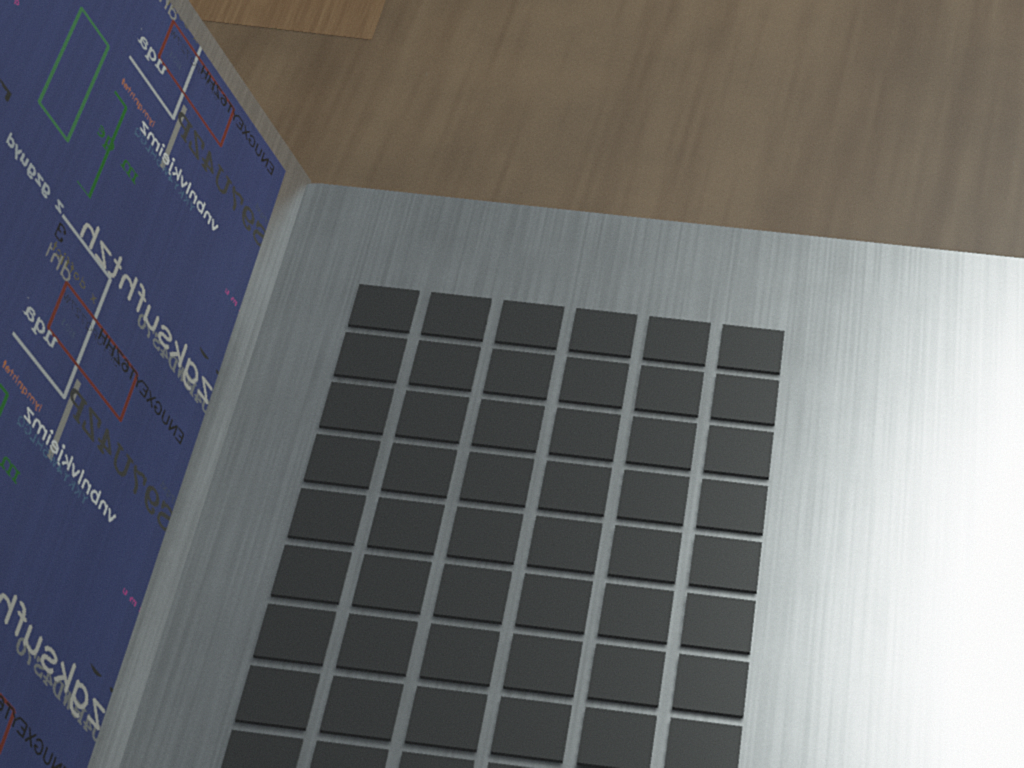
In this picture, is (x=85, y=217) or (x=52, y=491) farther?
(x=85, y=217)

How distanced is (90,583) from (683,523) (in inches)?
5.61

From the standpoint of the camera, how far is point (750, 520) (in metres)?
0.644

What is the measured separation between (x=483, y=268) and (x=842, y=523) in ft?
0.413

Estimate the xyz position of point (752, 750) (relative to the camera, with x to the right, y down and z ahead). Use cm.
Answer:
(5.3, 8.0, 59.4)

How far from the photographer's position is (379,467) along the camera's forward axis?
0.656 m

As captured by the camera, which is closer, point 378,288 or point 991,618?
point 991,618

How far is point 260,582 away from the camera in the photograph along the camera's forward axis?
628 millimetres

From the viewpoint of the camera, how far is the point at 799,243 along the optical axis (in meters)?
0.722

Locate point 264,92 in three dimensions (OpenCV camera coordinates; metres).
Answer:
(-0.072, -0.085, 0.786)

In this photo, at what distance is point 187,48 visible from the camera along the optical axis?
2.282 ft

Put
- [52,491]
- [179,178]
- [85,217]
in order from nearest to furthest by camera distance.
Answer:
[52,491] → [85,217] → [179,178]

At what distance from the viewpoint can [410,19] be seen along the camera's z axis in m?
0.814

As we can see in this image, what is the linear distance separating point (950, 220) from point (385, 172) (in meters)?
0.158

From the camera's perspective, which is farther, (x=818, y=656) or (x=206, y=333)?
(x=206, y=333)

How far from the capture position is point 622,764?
1.933 feet

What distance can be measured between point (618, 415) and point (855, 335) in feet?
0.229

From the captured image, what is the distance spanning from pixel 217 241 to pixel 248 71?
0.404 ft

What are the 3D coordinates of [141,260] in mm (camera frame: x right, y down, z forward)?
(-89, -30, 649)

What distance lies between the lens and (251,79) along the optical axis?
0.790 m

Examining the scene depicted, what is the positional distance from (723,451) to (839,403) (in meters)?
0.036

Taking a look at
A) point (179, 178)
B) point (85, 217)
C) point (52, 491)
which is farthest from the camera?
point (179, 178)

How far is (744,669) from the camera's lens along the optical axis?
61.0 cm
